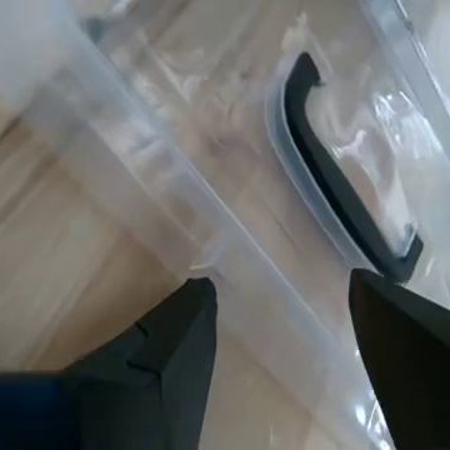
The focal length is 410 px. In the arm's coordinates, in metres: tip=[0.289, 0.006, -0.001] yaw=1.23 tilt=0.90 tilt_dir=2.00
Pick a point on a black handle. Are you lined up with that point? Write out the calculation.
Black handle: pixel (345, 188)
Where the gripper would land if it went straight down: (238, 295)
Gap right in the picture ≈ 0.056 m
Gap up in the picture ≈ 0.044 m
Picture right, in the arm's axes = (cos(yaw), sin(yaw)) = (cos(1.23), sin(1.23)) = (0.334, 0.942)
Picture up, in the arm's axes = (-sin(yaw), cos(yaw)) = (-0.942, 0.334)
Move = gap right × picture right + gap up × picture up = 0.056 × (0.334, 0.942) + 0.044 × (-0.942, 0.334) = (-0.023, 0.067) m
Target = tip + move = (0.289, 0.006) + (-0.023, 0.067) = (0.266, 0.073) m
Length of the move = √((-0.023)² + 0.067²) = 0.071 m
Lined up (within 0.02 m)? 0.071 ≥ 0.02, so no
